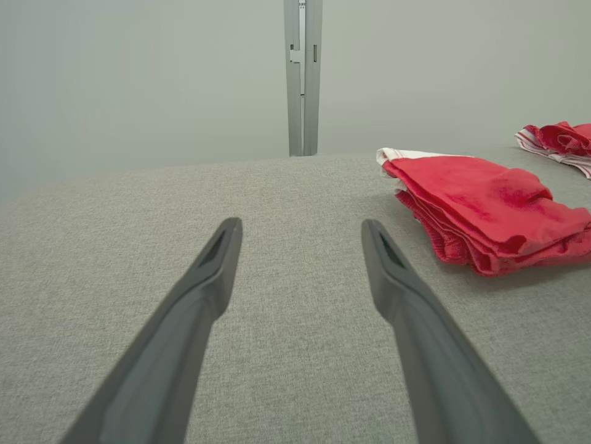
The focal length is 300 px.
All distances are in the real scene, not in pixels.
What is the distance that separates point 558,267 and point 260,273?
26.0 centimetres

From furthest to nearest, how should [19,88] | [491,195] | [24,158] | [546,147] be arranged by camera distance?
1. [24,158]
2. [19,88]
3. [546,147]
4. [491,195]

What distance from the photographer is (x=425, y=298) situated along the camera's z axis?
79mm

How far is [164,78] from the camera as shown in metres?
0.648

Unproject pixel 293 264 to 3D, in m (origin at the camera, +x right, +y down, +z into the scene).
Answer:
(-0.001, 0.037, 0.265)

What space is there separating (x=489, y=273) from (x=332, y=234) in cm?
13.2

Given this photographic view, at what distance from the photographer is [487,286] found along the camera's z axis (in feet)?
0.798

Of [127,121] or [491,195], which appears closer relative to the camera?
[491,195]

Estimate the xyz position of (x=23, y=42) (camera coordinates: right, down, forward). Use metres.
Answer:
(-0.558, -0.366, 0.564)

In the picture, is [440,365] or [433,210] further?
[433,210]

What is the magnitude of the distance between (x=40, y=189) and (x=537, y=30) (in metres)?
1.111

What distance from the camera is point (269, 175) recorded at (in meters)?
0.414

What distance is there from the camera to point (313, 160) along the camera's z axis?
47.1cm

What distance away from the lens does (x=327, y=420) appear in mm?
175

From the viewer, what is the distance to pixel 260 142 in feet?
2.520

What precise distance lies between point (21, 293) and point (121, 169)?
0.577 metres

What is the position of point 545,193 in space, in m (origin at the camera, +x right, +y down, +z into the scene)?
(0.244, -0.027, 0.287)

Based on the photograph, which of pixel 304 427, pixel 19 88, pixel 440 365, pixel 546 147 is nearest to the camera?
pixel 440 365

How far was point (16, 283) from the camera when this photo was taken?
258 mm

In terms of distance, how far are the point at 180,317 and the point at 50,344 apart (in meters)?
0.216

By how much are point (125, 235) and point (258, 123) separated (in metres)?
0.516

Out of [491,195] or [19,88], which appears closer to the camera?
[491,195]

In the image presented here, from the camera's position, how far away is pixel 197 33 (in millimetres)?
611
